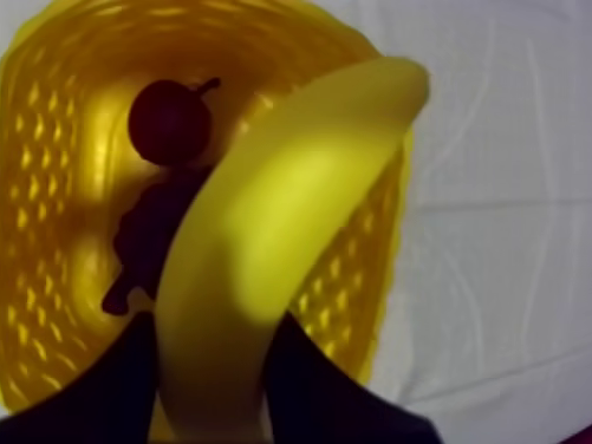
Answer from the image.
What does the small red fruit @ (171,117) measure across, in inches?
About 1.8 inches
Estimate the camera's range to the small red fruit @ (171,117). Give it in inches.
About 9.7 inches
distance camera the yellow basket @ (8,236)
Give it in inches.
About 6.9 inches
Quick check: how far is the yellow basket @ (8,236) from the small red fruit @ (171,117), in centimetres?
About 11.3 centimetres
